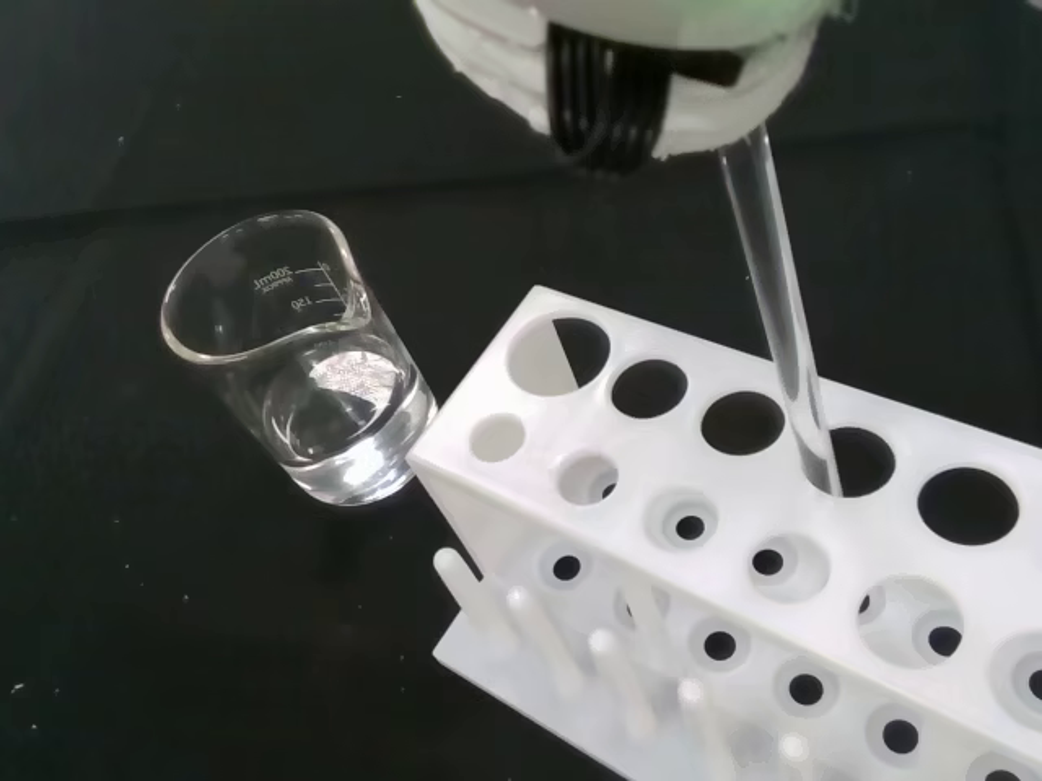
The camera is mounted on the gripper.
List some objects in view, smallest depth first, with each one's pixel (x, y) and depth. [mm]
- white test tube rack: [665, 591]; 322 mm
- glass beaker: [275, 311]; 382 mm

